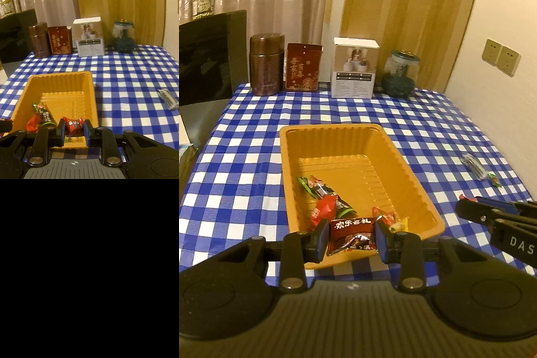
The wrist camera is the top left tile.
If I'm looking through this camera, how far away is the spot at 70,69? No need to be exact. Looks like 0.57 m.
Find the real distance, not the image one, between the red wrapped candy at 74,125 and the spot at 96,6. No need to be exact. I'd say 0.69 m.
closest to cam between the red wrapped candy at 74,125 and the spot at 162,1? The red wrapped candy at 74,125 is nearer the lens.
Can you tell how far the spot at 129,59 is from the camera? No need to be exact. 0.61 m, roughly.
